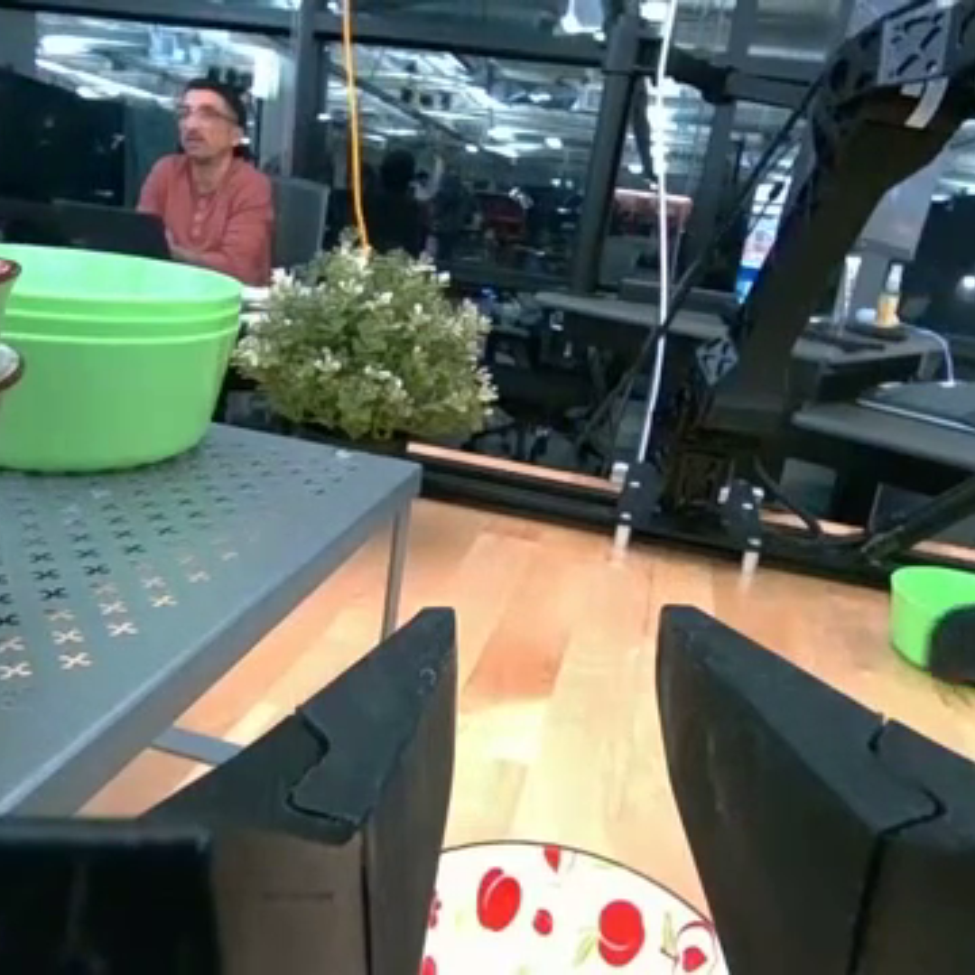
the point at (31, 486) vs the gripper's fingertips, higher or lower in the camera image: Higher.
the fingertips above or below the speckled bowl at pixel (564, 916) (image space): Above.
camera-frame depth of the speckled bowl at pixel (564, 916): 25.8 centimetres.
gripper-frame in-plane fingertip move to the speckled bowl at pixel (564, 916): Right 2.0 centimetres, down 14.9 centimetres.
